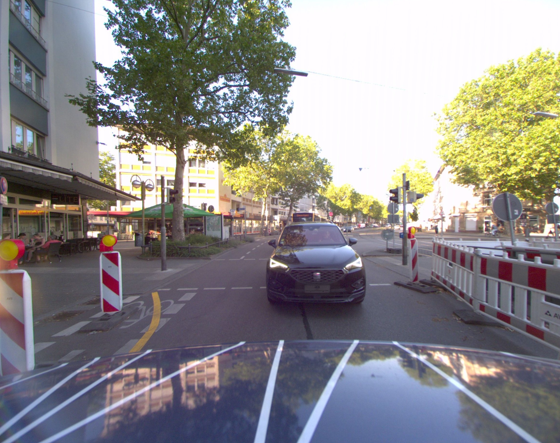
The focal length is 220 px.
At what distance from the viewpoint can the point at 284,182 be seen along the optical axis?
29163 mm

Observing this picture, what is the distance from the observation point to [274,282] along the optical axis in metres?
3.69

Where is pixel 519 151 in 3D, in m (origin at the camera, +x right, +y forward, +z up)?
(24.72, 22.86, 7.17)

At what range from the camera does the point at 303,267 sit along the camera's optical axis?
12.5 ft

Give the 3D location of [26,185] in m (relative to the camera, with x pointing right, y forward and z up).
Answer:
(-11.50, 10.19, 1.60)

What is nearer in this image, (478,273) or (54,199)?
(478,273)

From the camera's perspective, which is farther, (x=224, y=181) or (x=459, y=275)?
(x=224, y=181)

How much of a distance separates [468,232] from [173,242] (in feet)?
163

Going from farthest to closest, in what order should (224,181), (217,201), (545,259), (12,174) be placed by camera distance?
(217,201) → (224,181) → (12,174) → (545,259)

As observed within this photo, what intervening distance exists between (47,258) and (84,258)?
246cm

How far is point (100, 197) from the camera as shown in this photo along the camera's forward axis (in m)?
14.8

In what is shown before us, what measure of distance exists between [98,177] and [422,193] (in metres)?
57.1

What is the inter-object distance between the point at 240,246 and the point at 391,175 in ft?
179

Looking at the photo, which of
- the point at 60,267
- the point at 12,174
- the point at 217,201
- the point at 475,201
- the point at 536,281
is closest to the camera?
the point at 536,281

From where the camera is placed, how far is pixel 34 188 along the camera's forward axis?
1089cm

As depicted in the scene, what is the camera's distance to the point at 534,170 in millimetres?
24050

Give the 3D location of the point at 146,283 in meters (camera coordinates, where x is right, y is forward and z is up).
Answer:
(-4.05, 6.64, -1.88)

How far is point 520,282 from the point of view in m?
2.64

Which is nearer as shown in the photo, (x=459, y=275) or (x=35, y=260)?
(x=459, y=275)

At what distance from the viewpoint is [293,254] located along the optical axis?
15.1ft

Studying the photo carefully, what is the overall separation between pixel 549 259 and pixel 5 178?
16989 mm

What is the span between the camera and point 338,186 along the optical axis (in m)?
78.9

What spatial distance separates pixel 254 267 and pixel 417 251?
5743 millimetres
